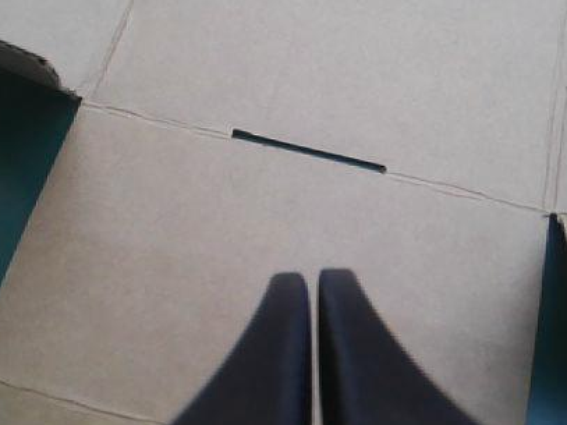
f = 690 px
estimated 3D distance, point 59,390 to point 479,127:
17.2 centimetres
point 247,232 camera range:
24.7 centimetres
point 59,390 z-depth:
23.3 centimetres
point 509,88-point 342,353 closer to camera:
point 342,353
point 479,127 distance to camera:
25.6 centimetres
